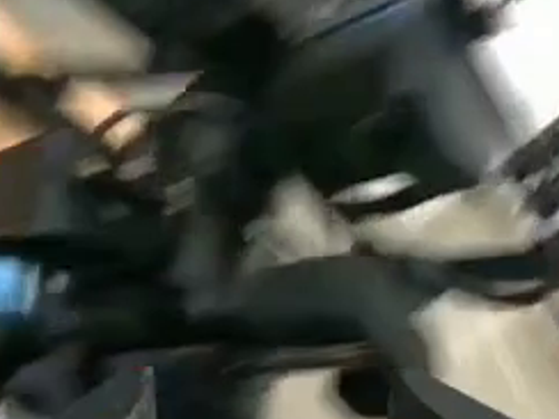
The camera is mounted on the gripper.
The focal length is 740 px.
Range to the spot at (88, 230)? About 21.6 centimeters from the camera.
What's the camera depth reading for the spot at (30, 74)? That's 75.2 centimeters.
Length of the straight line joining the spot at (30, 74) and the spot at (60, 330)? approx 57.6 centimeters
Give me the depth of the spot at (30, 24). Depth: 87.8 centimeters.
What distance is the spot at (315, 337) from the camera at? That's 20.5 centimeters.
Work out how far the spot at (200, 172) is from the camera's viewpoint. Looks like 25.2 centimeters.
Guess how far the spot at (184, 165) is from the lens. 25.1 centimeters, roughly.
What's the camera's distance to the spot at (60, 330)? Roughly 23.6 centimeters.
